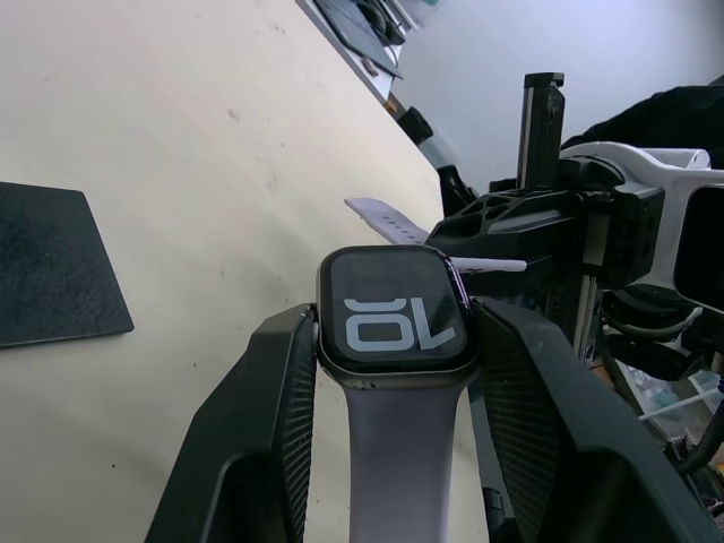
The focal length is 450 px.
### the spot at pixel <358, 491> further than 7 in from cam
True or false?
False.

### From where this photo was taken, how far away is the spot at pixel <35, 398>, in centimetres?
About 12.2 cm.

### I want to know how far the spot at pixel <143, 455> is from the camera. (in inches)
About 5.3 in.

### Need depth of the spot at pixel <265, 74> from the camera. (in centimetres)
About 38.1 cm.

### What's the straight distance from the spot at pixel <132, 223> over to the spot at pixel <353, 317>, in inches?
About 5.0 in.

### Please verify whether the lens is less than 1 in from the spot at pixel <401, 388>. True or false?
False.

